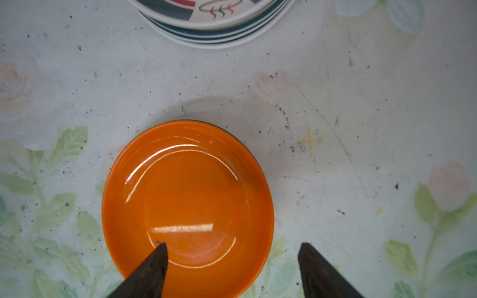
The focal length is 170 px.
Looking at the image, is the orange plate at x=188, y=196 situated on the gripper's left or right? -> left
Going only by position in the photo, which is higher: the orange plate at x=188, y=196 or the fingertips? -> the orange plate at x=188, y=196
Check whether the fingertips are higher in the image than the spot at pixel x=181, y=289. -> yes
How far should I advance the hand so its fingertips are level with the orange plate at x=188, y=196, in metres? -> 0.071 m
